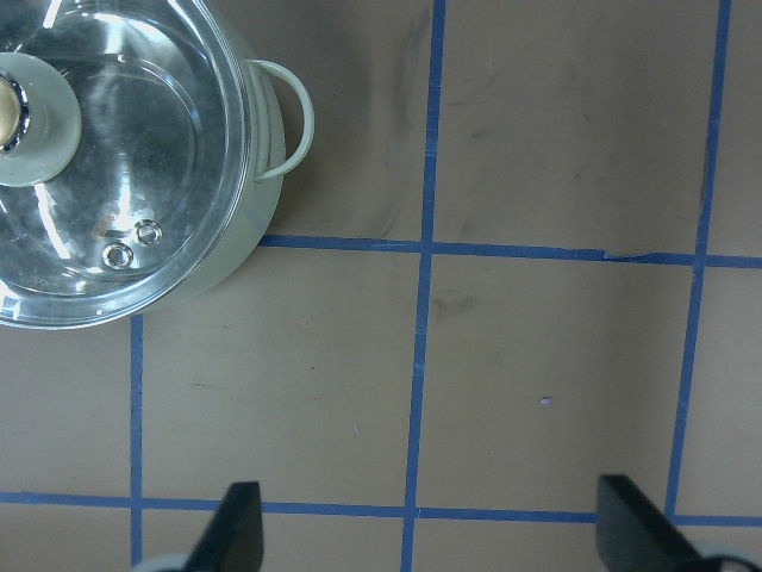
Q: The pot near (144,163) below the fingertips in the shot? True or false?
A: False.
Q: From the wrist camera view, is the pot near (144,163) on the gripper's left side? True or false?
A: True.
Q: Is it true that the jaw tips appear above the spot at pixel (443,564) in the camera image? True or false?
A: True.
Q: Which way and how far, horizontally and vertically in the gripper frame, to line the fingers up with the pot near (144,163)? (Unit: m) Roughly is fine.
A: Left by 0.17 meters / up by 0.12 meters.
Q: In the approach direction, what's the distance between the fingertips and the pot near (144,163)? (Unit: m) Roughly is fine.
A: About 0.21 meters.
